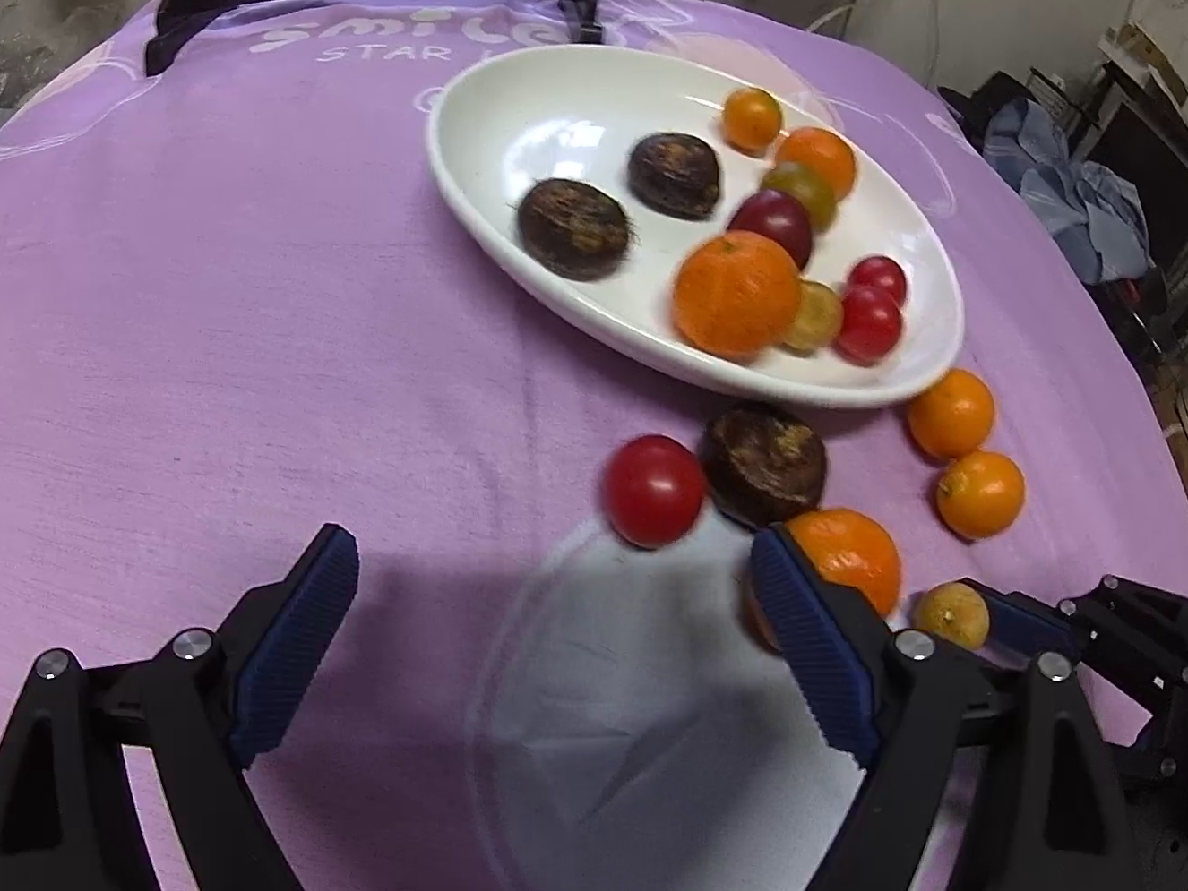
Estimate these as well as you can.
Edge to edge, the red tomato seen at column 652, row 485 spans 28mm.
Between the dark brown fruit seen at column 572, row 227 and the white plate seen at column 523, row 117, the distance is 110mm.
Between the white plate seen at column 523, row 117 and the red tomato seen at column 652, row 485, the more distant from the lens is the white plate.
